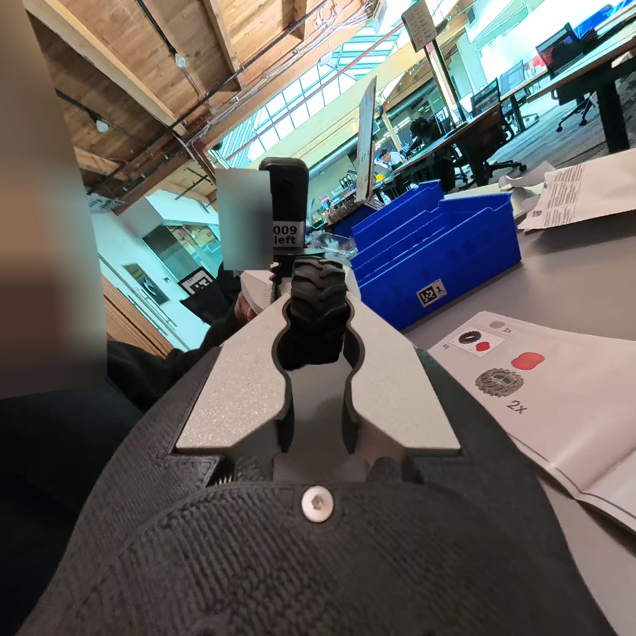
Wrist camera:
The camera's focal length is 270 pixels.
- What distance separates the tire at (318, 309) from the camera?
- Maybe 11.4 centimetres.
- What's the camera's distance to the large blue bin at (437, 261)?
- Its depth is about 38.7 centimetres.
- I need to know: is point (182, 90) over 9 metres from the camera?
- no
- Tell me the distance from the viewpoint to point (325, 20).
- About 397.7 centimetres from the camera.
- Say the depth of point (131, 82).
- It's 296.0 centimetres away.
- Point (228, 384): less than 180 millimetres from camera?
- yes
